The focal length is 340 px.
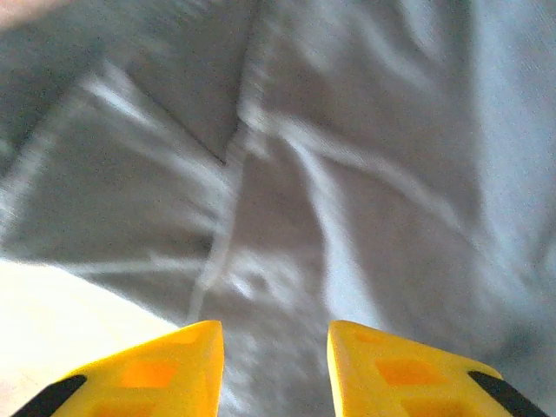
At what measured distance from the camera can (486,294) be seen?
0.20 meters

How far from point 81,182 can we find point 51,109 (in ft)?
0.10

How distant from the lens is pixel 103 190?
0.477ft

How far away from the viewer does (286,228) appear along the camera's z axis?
163 mm

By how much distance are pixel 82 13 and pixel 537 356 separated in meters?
0.31

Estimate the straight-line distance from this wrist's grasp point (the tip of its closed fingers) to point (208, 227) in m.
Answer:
0.08

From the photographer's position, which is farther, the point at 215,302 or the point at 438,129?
the point at 215,302

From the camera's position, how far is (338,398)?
8.2 centimetres

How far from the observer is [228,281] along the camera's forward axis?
0.17 meters

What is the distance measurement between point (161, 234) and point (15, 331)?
0.09 m

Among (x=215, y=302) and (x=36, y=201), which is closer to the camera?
(x=36, y=201)

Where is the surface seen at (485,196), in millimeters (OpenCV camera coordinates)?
(106, -6, 168)

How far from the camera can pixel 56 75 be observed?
12.6cm

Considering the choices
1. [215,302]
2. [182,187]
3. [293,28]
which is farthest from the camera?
[215,302]

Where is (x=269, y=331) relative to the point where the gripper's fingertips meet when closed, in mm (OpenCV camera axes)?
(-3, 32, 95)

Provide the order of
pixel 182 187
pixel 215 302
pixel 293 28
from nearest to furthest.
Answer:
pixel 293 28, pixel 182 187, pixel 215 302

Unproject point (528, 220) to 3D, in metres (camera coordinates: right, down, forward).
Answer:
(0.134, 0.006, 0.177)

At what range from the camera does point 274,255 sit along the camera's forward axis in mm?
168

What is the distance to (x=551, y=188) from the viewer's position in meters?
0.17

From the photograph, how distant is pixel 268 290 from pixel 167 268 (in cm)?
5.2

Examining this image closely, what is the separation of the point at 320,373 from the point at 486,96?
0.17m

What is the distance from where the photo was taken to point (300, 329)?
0.19 meters

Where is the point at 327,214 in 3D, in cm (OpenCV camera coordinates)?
(2.6, 0.2, 16.2)

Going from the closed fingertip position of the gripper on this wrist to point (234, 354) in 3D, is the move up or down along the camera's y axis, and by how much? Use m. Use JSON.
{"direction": "down", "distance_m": 0.046}

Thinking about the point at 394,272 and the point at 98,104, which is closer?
the point at 98,104

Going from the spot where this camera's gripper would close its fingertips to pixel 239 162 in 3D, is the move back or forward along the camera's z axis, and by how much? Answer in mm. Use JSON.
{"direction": "forward", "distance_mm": 55}

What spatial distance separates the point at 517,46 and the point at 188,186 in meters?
0.15
